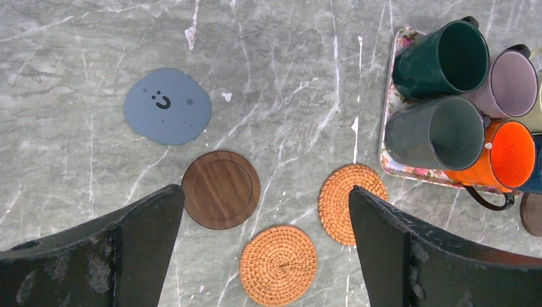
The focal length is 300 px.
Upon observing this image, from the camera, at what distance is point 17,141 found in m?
0.293

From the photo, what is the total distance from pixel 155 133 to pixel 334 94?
0.753 ft

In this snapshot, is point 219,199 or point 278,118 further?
point 278,118

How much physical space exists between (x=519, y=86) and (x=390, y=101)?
0.175 metres

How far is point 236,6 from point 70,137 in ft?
0.771

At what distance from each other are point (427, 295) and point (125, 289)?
0.284 ft

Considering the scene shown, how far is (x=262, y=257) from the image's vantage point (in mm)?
362

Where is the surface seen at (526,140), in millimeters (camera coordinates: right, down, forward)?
(342, -18, 393)

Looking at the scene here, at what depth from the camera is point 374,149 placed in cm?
42.2

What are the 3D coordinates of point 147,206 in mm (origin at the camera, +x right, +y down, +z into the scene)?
(-45, 19, 111)

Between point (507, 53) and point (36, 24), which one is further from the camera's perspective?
point (507, 53)

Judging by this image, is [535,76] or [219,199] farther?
[535,76]

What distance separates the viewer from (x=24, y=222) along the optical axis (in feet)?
0.961

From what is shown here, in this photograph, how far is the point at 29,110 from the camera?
29.7 cm

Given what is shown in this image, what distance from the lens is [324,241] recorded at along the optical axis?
39.3cm

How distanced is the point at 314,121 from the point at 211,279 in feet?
0.749

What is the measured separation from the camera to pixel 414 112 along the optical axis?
373mm

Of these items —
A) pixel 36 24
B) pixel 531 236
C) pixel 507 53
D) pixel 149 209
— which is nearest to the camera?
pixel 149 209

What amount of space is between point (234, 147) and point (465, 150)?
0.952ft

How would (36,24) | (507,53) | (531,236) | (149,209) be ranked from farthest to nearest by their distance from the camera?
(531,236)
(507,53)
(36,24)
(149,209)

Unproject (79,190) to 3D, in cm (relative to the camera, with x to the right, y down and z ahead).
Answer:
(-19.4, 3.8, 30.8)

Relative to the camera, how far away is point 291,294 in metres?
0.372

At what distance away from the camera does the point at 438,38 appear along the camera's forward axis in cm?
34.8
